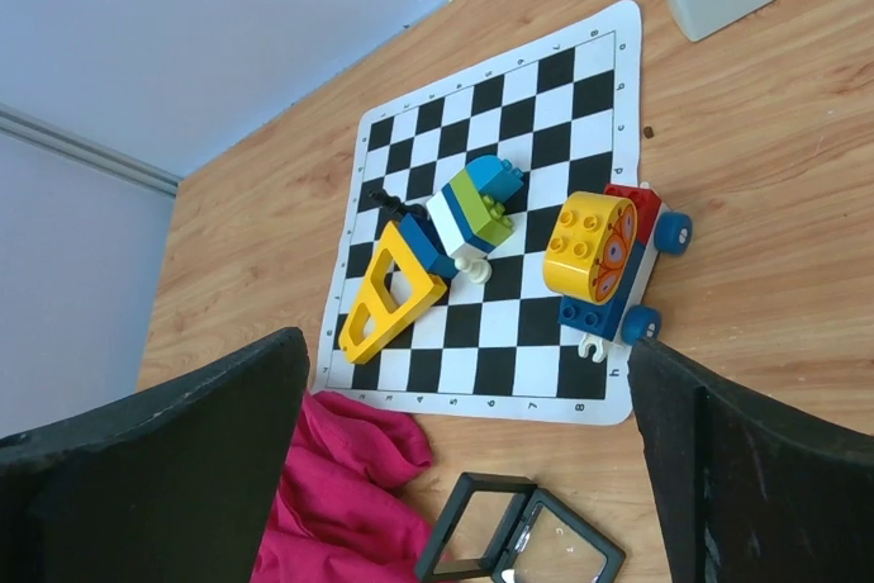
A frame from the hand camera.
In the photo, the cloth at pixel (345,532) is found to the left of the gripper.
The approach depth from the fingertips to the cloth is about 3.0 centimeters.
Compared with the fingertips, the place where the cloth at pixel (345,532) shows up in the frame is lower.
